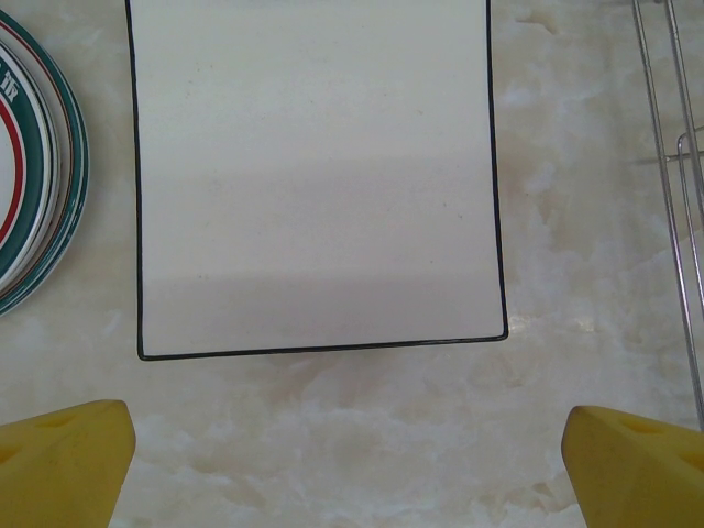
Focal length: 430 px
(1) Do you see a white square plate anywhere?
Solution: yep
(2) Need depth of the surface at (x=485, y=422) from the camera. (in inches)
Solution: around 10.9 inches
